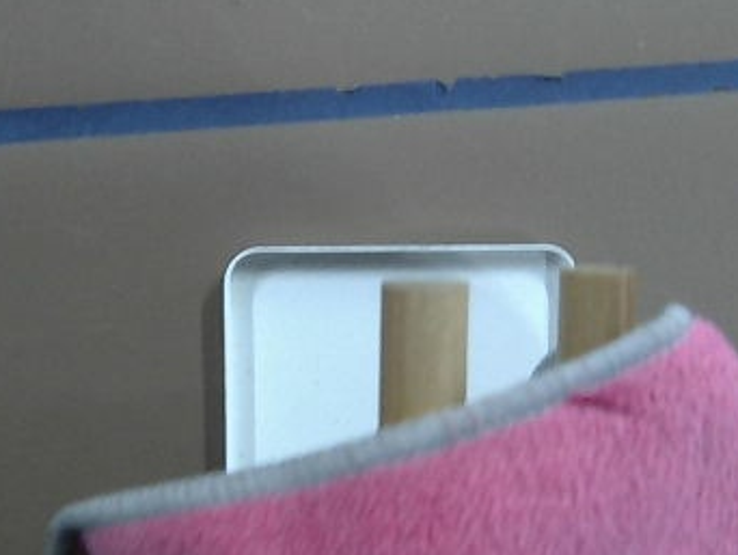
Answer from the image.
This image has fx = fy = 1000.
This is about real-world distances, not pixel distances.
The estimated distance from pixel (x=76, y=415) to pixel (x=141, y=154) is 3.1in.
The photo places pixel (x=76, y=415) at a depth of 11.6in.
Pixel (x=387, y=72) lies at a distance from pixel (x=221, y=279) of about 3.1in.
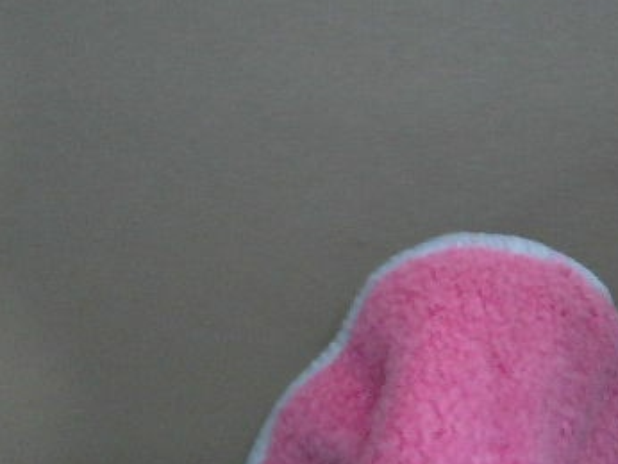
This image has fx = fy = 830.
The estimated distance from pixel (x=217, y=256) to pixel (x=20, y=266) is 1.8in.
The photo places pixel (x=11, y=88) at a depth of 7.7in.
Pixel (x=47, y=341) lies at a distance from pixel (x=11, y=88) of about 2.4in.
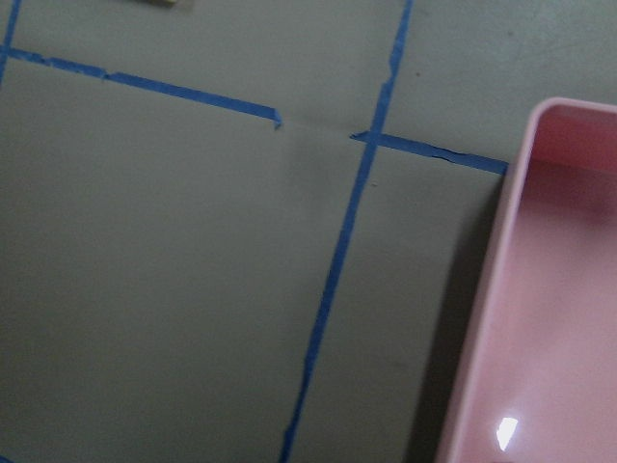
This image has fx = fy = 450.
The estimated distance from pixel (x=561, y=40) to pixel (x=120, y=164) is 15.4in.
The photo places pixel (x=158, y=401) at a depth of 16.0in.
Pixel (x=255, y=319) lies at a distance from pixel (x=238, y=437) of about 4.1in.
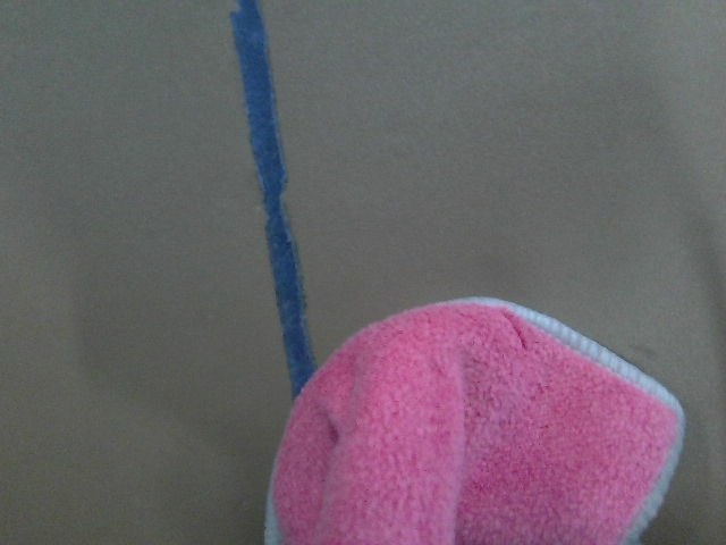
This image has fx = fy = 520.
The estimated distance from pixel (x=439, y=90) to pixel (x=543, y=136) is 1.3in.
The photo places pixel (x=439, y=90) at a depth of 6.0in.
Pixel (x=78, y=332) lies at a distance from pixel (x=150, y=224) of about 1.8in.
